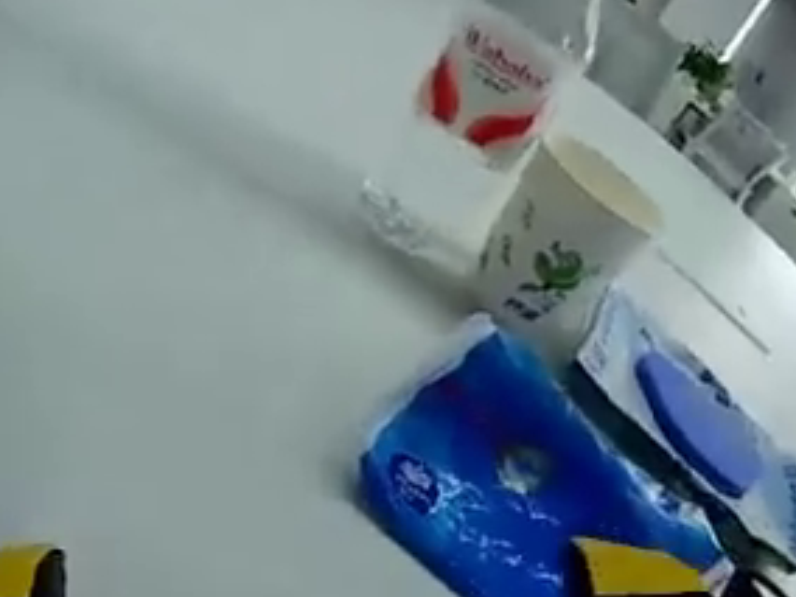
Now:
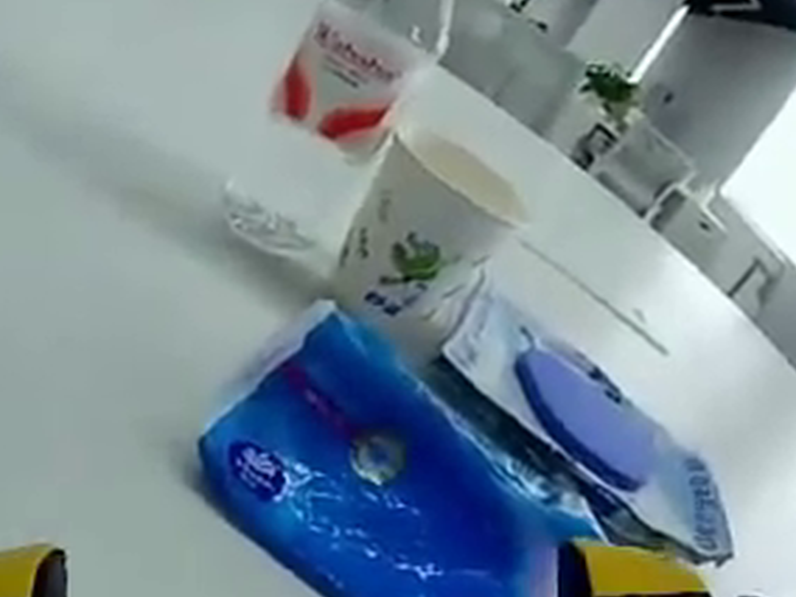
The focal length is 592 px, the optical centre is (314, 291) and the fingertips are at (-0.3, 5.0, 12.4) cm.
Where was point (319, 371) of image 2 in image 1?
[476, 386]
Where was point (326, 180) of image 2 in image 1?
[469, 184]
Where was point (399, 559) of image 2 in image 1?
[538, 568]
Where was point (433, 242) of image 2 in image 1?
[575, 252]
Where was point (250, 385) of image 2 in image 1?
[407, 398]
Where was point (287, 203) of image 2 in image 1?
[427, 204]
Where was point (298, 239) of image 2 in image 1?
[437, 240]
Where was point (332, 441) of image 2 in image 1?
[482, 453]
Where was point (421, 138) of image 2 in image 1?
[561, 144]
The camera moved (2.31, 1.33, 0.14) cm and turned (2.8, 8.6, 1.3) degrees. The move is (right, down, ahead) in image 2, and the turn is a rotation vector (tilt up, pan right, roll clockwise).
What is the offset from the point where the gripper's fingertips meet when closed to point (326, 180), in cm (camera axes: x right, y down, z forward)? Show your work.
Same point in image 1: (469, 184)
Lens distortion: too large to triangulate
Depth ≈ 25.3 cm
Right of the camera = (x − centre x) × depth / focal length = (326 − 314) × 25.3 / 592 = 0.5 cm
Down from the camera = (y − centre y) × depth / focal length = (180 − 291) × 25.3 / 592 = -4.7 cm
Offset = (right, down, depth) − fingertips = (0.5, -4.7, 25.3) − (-0.3, 5.0, 12.4) = (0.8, -9.7, 12.9) cm
Would closing now pinch that exact spot? no
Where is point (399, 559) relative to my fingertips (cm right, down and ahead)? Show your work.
Same point in image 1: (538, 568)
Lens distortion: too large to triangulate
Depth ≈ 17.1 cm
Right of the camera ≈ 2.7 cm
Down from the camera ≈ 8.4 cm
Offset = (right, down, depth) − fingertips = (2.7, 8.4, 17.1) − (-0.3, 5.0, 12.4) = (3.0, 3.4, 4.7) cm
Would closing now pinch that exact spot? no
